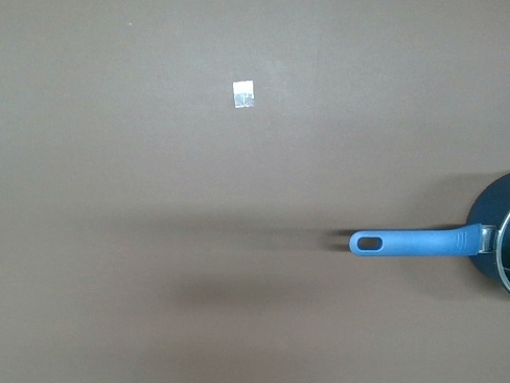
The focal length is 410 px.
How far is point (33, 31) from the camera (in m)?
0.492
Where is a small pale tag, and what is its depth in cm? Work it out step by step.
Location: (242, 95)
Opposite edges: (242, 81), (244, 107)
Apparent size = sqrt((244 - 242)**2 + (107 - 81)**2) = 26 px
Real size ~ 3.1 cm
Distance = focal length * real size / apparent size = 410 * 3.1 / 26 = 48.9 cm
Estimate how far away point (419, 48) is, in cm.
48.7
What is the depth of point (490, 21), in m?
0.477
